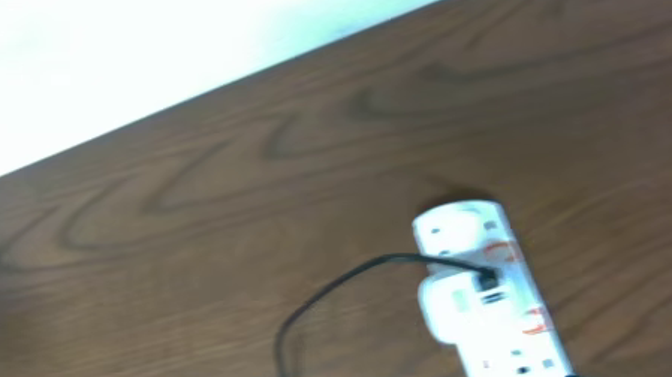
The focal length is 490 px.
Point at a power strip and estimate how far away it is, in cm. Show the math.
Pixel: (493, 320)
Edges: (461, 361), (550, 322)
Span in pixels = √((550 - 461)² + (361 - 322)²) = 97 px
Real span ≈ 7.0 cm
Depth = focal length · real span / span in pixels = 490 · 7.0 / 97 = 35.4 cm
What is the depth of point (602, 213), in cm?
37.9
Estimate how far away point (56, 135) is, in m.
0.523
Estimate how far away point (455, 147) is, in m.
0.425
